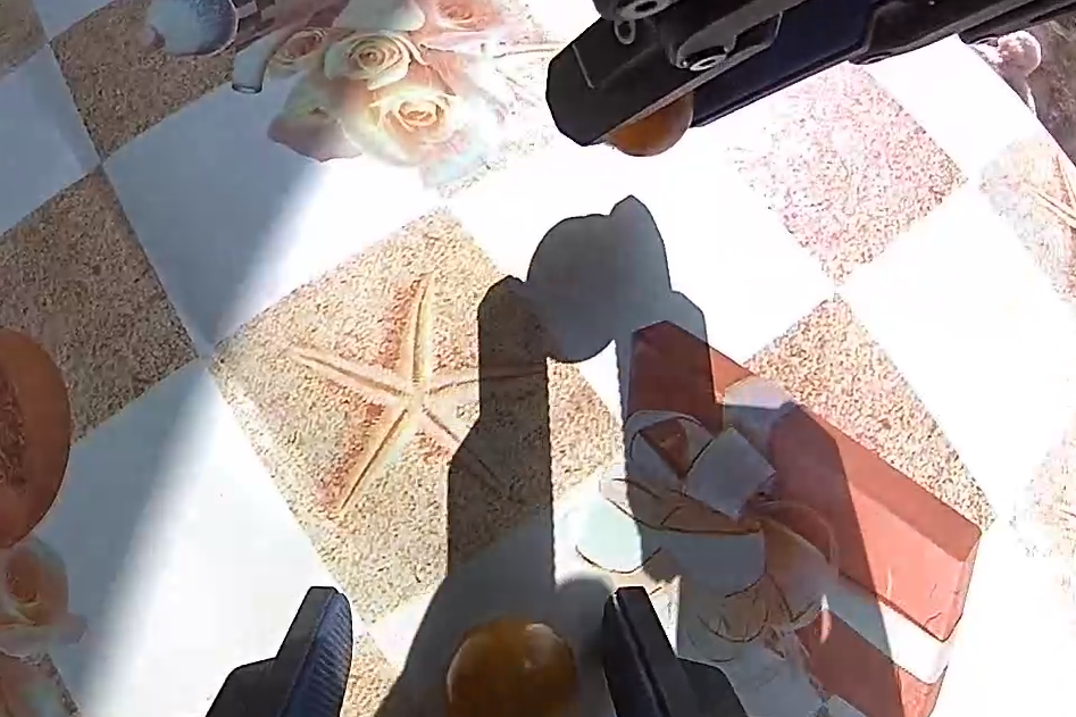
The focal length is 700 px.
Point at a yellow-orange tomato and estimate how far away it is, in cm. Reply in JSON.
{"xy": [510, 684], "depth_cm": 11.3}
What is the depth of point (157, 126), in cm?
15.7
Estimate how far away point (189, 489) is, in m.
0.133
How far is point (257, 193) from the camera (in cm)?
15.1
